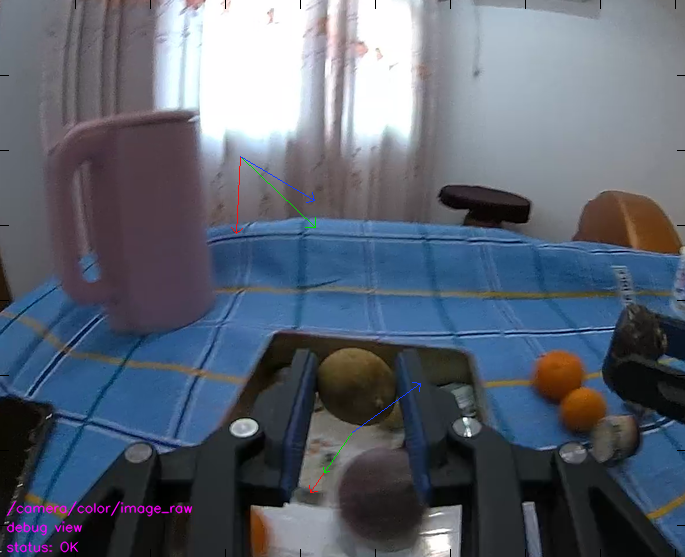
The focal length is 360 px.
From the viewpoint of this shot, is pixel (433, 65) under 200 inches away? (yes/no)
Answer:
yes
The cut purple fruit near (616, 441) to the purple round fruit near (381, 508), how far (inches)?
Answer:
7 inches
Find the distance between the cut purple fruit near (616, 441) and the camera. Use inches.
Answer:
7 inches
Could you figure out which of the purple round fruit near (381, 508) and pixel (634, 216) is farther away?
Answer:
pixel (634, 216)
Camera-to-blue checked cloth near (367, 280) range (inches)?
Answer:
16 inches
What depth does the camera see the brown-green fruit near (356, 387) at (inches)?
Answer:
4 inches
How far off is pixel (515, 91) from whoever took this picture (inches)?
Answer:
81 inches
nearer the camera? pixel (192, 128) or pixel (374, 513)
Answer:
pixel (374, 513)
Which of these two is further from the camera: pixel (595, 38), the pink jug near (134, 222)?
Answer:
pixel (595, 38)
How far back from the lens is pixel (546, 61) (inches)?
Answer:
72 inches
